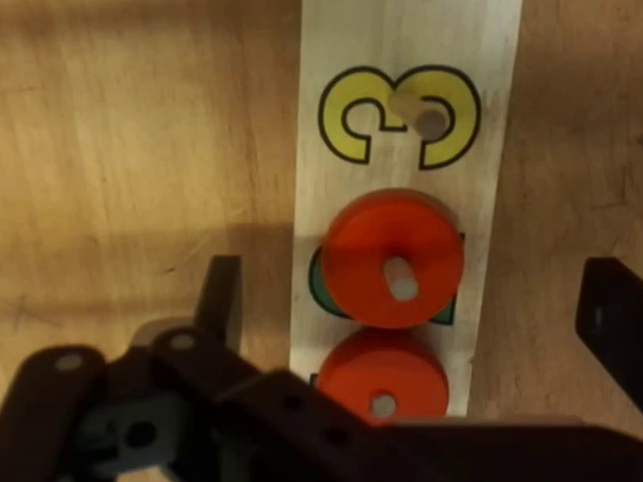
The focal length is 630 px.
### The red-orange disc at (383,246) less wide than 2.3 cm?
No.

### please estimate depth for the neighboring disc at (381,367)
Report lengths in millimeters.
175

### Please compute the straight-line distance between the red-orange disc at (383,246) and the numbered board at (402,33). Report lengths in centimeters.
6

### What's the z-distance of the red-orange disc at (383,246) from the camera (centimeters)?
17

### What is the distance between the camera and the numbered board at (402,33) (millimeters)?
166

